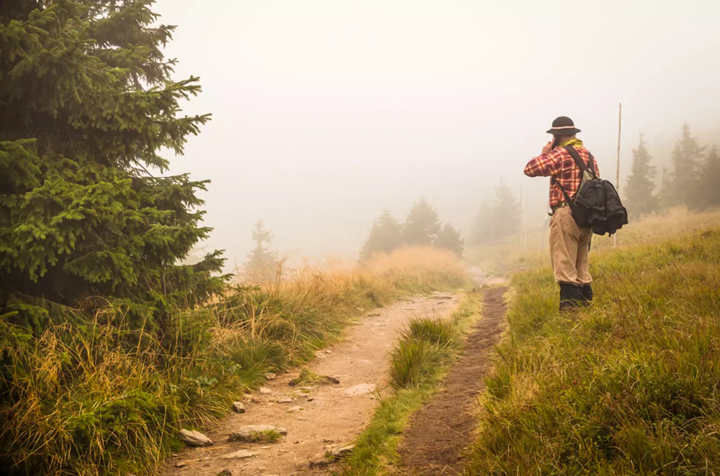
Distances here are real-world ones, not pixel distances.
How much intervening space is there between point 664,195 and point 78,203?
5408 centimetres

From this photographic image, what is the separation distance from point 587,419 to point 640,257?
7.54 metres

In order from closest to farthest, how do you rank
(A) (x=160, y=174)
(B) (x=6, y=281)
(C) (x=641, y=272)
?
1. (B) (x=6, y=281)
2. (C) (x=641, y=272)
3. (A) (x=160, y=174)

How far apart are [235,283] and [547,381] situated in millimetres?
5256

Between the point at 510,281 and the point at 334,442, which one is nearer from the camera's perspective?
the point at 334,442

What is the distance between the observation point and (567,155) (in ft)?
17.2

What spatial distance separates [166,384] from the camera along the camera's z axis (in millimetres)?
3881

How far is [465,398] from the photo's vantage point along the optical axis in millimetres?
3979

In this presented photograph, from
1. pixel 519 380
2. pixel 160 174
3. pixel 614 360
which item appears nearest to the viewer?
pixel 614 360

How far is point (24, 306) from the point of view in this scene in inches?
133

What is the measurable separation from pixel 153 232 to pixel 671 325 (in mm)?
4789

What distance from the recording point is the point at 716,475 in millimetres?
1649

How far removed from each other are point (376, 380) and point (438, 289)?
13.0 m

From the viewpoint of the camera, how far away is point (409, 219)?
144 ft

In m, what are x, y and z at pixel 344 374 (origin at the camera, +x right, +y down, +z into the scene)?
(-0.21, 1.85, 5.66)

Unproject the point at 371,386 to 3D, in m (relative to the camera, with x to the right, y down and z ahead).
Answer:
(0.14, 1.81, 5.09)

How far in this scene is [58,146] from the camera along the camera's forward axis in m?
4.24

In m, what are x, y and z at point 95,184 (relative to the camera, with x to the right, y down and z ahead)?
(-2.36, -0.47, 3.72)

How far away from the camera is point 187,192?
5516mm

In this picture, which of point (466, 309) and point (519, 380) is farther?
point (466, 309)

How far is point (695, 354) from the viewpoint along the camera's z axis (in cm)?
246

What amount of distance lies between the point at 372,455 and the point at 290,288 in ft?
19.2

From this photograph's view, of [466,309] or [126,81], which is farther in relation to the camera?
[466,309]
